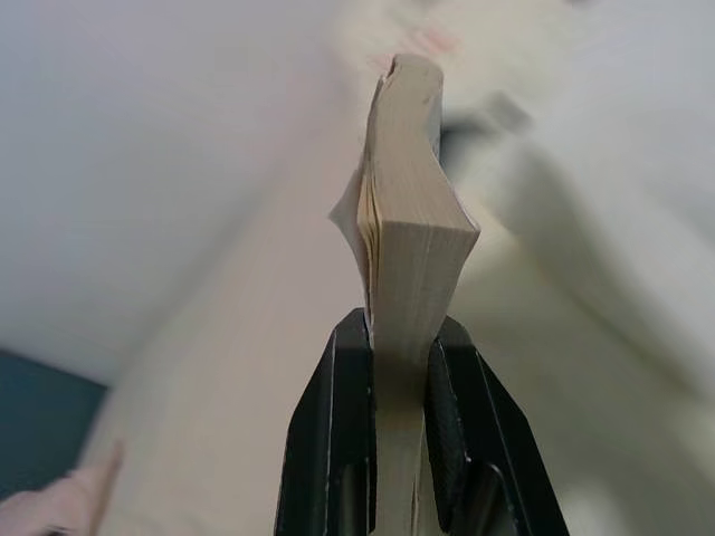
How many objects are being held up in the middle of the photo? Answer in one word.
One
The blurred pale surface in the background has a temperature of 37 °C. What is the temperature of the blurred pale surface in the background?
The pale surface has a temperature of 37 °C.
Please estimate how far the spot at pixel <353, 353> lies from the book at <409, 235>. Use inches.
0.9 inches
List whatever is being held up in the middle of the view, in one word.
Book
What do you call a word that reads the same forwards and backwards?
A word that reads the same both ways is called a palindrome.
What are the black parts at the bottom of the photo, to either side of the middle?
Gripper fingers
